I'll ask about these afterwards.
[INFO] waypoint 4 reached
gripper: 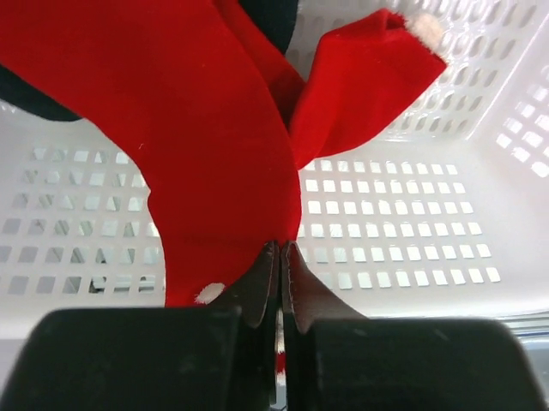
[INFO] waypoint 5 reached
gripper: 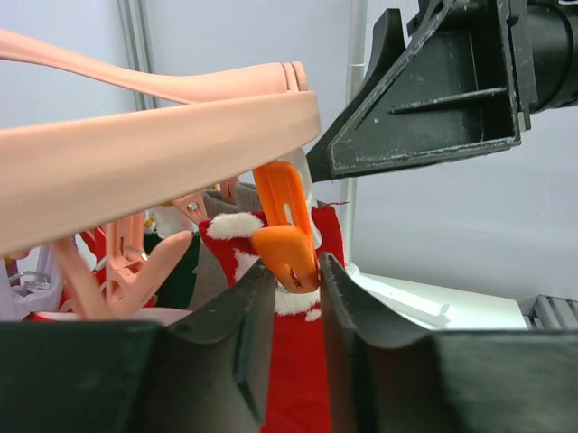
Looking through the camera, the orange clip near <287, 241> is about 12.0 cm away.
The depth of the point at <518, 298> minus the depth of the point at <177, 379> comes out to 56.7 cm.
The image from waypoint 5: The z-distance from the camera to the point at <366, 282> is 60.3 cm.
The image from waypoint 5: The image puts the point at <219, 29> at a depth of 57.3 cm.
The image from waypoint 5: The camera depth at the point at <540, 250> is 56.8 cm.
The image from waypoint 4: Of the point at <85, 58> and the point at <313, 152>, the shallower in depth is the point at <85, 58>.
